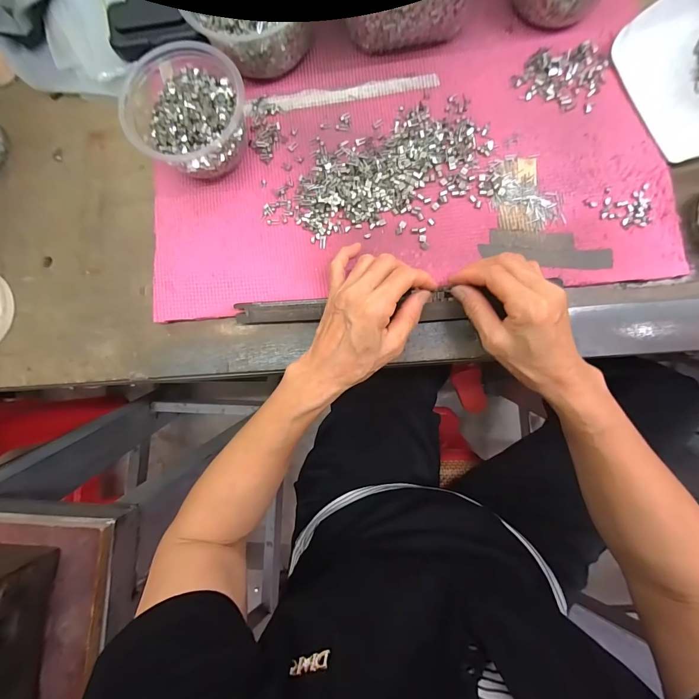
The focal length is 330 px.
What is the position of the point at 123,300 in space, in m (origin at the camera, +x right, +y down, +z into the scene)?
(-0.247, -0.054, 0.362)

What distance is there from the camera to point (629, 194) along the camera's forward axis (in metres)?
0.32

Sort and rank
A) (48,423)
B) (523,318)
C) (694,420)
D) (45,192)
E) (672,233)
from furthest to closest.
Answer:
(48,423) > (694,420) > (45,192) > (672,233) > (523,318)

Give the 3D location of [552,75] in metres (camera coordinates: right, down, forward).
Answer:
(0.207, -0.279, 0.337)

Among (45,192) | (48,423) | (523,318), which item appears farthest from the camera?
(48,423)

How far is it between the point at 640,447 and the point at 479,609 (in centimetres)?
18.4

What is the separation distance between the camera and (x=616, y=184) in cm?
32.4

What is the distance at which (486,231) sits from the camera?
1.088 ft

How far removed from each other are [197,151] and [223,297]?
0.465 feet

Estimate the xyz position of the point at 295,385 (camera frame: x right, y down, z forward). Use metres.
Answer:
(-0.047, 0.031, 0.288)

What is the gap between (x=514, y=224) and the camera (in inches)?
12.97

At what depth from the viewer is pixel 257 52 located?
12.84 inches

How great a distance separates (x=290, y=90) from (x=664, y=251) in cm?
41.3

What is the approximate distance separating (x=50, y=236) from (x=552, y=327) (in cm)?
52.5

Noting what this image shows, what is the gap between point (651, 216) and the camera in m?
0.32

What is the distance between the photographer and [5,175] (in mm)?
390

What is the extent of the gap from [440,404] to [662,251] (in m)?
0.75

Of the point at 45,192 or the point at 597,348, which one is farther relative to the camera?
the point at 45,192

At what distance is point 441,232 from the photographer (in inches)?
13.16

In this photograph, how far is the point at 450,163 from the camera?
0.34 m

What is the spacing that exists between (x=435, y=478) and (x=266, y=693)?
0.38 metres

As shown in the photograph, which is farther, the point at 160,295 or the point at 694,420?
the point at 694,420

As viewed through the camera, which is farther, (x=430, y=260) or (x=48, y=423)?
(x=48, y=423)
